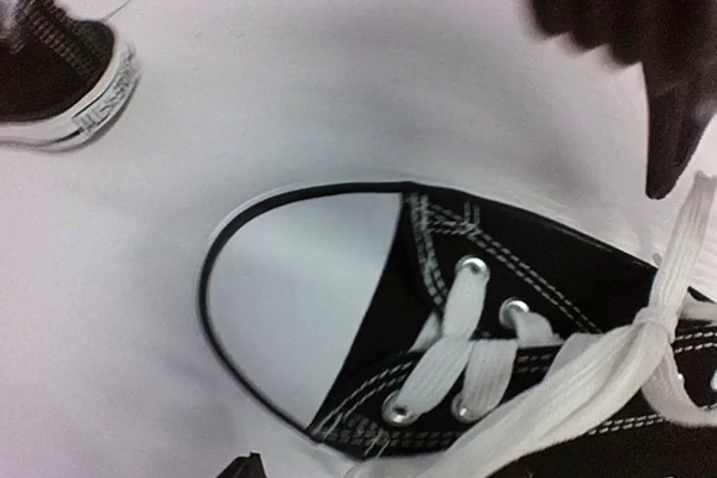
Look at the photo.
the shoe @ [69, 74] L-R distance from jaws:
Left: 13.0 cm
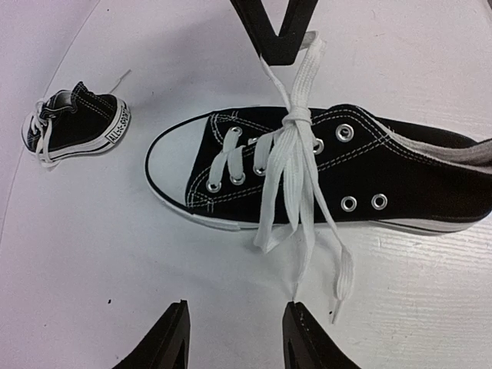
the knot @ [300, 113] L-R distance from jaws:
Right: 3.0 cm
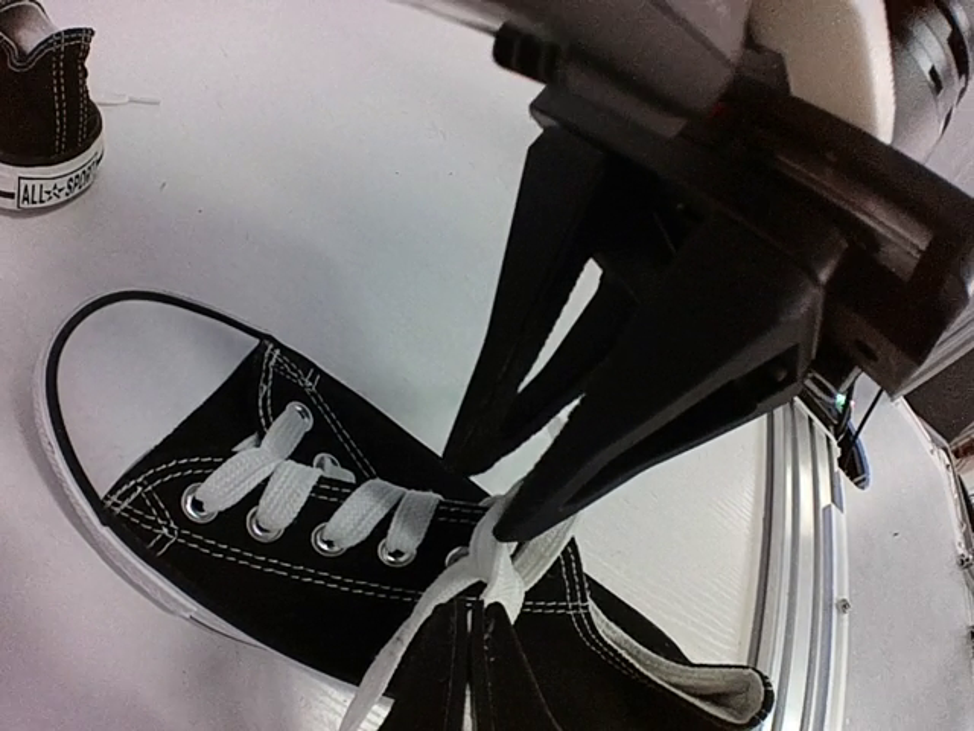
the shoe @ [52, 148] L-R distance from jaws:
Left: 15.6 cm
